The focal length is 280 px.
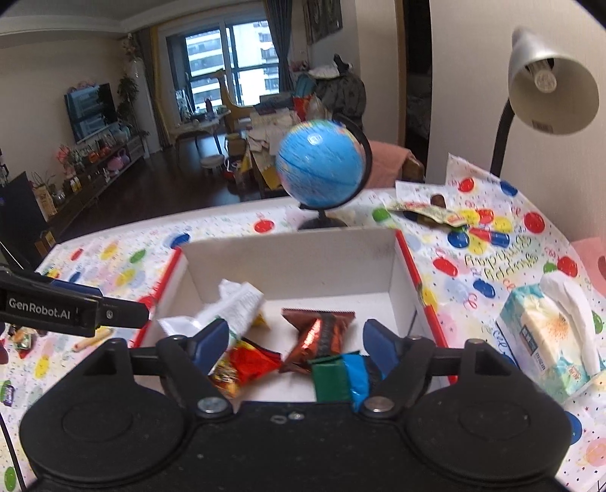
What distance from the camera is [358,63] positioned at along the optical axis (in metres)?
1.64

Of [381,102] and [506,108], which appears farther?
[381,102]

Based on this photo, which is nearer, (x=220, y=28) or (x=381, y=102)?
(x=381, y=102)

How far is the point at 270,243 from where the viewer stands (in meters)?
0.34

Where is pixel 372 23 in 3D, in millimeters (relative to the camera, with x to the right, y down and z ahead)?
(518, -1623, 1394)

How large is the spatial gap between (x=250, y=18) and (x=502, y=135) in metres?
4.78

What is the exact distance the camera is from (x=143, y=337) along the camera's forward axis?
235 mm

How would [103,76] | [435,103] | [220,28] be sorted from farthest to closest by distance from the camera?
[220,28] > [103,76] > [435,103]

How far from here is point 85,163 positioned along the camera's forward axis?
8.268 feet

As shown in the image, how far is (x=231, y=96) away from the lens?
4.11m

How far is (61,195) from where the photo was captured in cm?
209.0

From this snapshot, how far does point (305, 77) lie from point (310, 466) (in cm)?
410.2

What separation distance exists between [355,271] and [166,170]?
11.527 ft

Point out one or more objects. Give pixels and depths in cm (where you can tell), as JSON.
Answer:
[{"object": "white cardboard box", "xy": [288, 261], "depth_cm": 35.3}, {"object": "tissue pack", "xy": [546, 337]}]

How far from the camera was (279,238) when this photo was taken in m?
0.33

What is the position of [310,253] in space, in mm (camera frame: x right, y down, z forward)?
(15, -6, 346)

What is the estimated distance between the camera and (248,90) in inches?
161.67

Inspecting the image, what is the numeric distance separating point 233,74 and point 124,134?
202.5 centimetres
